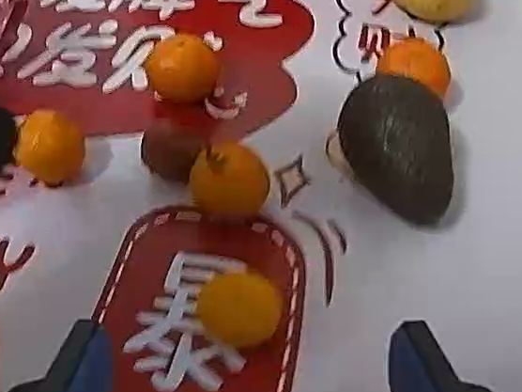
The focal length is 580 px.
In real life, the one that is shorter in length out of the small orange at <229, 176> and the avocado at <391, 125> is the small orange.
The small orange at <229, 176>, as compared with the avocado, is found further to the left in the image.
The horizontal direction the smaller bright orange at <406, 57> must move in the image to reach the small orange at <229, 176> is left.
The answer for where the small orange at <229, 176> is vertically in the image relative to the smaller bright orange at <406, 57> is down.
